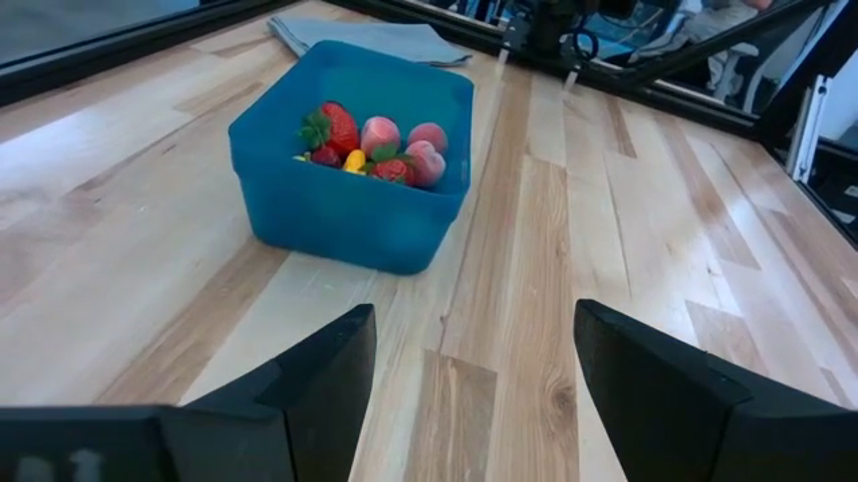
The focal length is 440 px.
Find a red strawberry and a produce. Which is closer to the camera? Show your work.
Red strawberry: at (394, 169), depth ≈ 29.5 cm
Produce: at (380, 133), depth ≈ 33.2 cm
Depths: 29.5 < 33.2
Closer: red strawberry
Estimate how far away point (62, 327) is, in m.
0.190
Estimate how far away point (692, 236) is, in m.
0.389
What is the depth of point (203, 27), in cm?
45.9
